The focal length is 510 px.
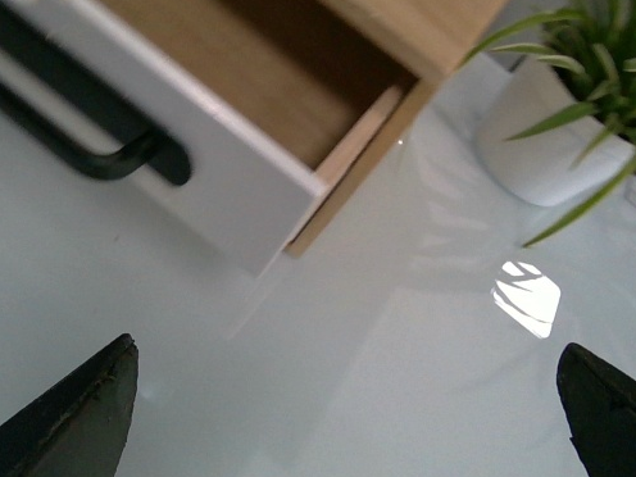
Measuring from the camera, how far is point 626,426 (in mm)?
82

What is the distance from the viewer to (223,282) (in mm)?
389

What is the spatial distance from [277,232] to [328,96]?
0.469ft

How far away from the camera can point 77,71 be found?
8.57 inches

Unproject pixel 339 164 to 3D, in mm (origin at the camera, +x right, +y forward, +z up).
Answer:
(10, 241, 35)

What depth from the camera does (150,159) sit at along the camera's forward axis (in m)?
0.230

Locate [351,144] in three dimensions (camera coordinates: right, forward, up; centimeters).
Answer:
(1.7, 25.2, 4.6)

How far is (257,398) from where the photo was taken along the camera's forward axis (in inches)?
14.06

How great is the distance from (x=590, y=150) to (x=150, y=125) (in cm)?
43.1

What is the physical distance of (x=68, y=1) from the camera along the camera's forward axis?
0.200 m

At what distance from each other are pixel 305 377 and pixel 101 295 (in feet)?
0.516

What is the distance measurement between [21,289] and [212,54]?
0.194m

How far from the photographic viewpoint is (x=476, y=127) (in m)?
0.653

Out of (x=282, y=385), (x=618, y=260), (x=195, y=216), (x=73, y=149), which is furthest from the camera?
(x=618, y=260)

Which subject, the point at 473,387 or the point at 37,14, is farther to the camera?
the point at 473,387

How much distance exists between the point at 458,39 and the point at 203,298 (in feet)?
0.793

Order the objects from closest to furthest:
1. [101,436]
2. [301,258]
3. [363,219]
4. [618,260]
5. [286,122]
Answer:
1. [101,436]
2. [286,122]
3. [301,258]
4. [363,219]
5. [618,260]

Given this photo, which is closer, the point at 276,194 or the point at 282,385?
the point at 276,194

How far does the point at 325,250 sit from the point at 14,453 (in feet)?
1.266

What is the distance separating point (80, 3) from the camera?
200mm

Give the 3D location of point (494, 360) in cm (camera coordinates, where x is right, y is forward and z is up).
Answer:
(16.1, 47.0, -11.2)

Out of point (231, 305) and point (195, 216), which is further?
point (231, 305)

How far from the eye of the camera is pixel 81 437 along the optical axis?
0.252 ft
